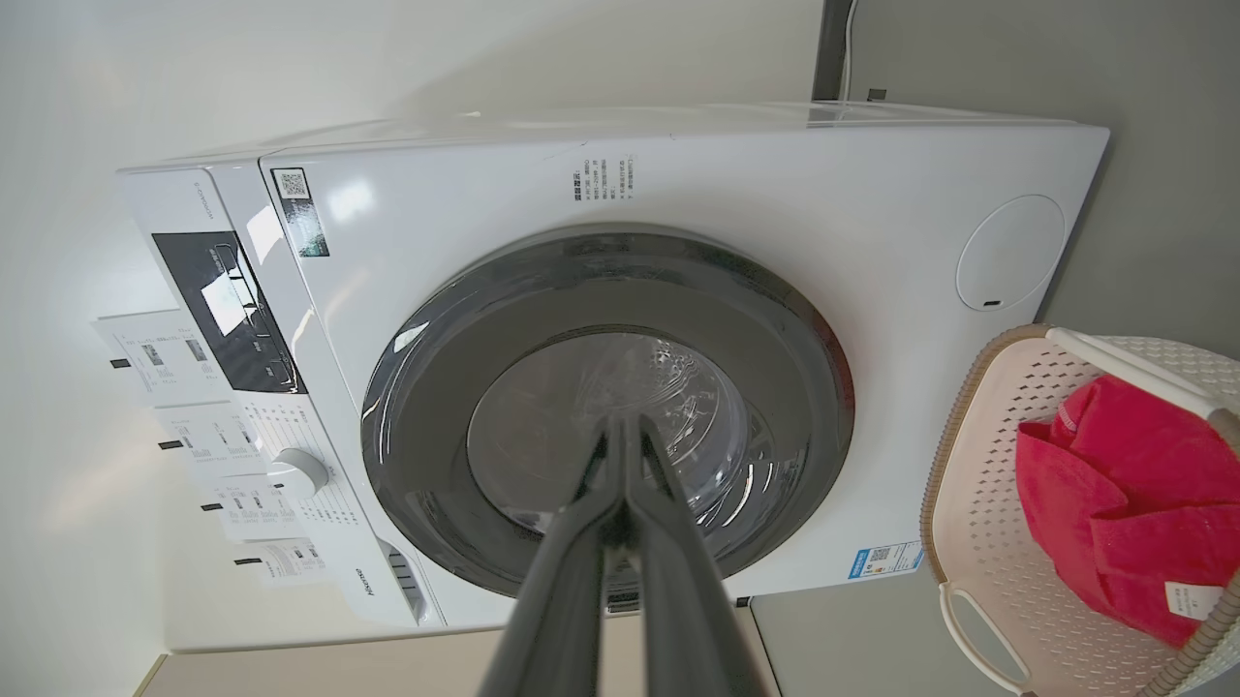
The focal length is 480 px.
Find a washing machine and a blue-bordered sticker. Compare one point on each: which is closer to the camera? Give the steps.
Washing machine: at (742, 269), depth ≈ 36.5 cm
Blue-bordered sticker: at (897, 558), depth ≈ 66.3 cm
Comparison: 36.5 < 66.3
Closer to the camera: washing machine
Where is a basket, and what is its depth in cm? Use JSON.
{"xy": [1082, 654], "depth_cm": 37.9}
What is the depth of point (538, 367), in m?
0.46
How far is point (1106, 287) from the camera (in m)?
0.41
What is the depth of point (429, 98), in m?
0.65
